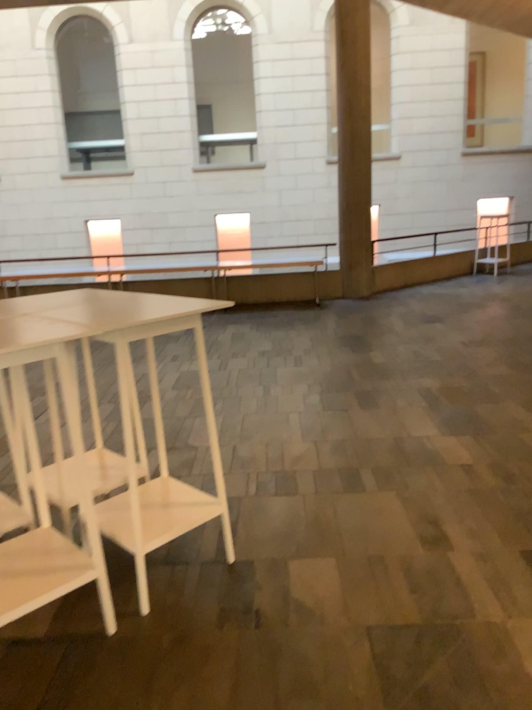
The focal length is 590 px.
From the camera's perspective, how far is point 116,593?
2473 mm

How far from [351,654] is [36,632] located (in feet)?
3.96

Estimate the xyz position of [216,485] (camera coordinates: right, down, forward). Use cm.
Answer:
(-21, 59, 253)

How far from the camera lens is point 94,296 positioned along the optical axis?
2500 millimetres

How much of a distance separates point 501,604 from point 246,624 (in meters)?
1.00

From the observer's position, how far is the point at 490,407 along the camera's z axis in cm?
447

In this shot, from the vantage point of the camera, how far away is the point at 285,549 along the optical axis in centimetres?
274

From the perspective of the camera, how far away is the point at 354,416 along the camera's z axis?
176 inches

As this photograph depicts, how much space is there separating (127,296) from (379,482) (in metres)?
1.79

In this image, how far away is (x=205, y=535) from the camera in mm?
2832

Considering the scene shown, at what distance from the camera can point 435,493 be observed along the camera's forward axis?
10.5 ft

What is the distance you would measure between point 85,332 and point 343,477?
1902mm

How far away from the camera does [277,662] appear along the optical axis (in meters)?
2.06

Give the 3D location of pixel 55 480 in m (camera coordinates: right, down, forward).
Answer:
(-1.03, 0.65, 2.88)

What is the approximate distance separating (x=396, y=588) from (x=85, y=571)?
4.07 feet

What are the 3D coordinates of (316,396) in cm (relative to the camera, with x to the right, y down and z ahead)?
(43, 42, 494)

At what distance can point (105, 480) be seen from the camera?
9.61 feet

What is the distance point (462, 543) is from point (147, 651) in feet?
4.83
